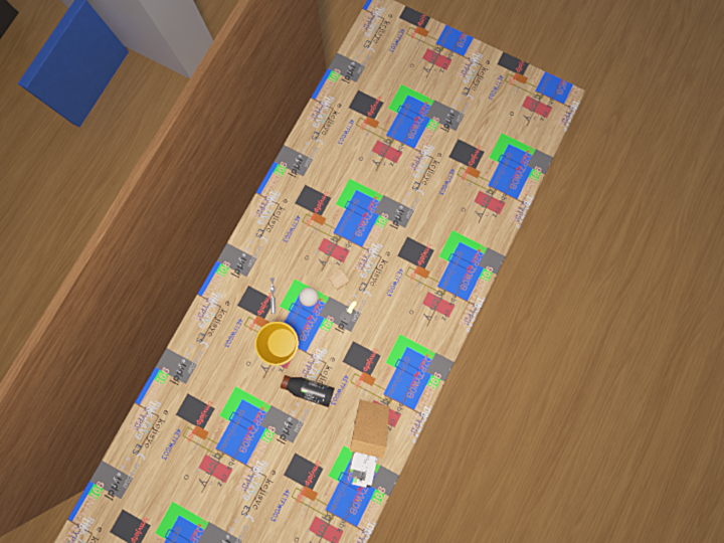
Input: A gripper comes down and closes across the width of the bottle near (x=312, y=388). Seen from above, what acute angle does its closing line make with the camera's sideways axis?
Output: 73°.
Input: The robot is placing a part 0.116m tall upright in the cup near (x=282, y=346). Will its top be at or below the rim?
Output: Nope.
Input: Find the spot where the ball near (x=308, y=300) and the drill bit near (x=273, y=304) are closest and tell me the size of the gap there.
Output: 0.058m.
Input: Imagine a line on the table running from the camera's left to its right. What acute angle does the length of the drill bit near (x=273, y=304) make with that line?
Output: 87°.
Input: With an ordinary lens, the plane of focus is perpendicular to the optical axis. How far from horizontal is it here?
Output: 8°.
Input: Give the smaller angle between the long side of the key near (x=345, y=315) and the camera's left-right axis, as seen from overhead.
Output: 57°.
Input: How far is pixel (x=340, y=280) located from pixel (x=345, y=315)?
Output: 0.081m.
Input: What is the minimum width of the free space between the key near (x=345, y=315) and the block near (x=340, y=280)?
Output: 0.042m.
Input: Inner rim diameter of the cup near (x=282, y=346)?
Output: 0.084m.
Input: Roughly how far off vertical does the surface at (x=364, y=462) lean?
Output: 90°.
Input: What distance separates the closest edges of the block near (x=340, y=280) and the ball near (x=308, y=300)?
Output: 0.038m.
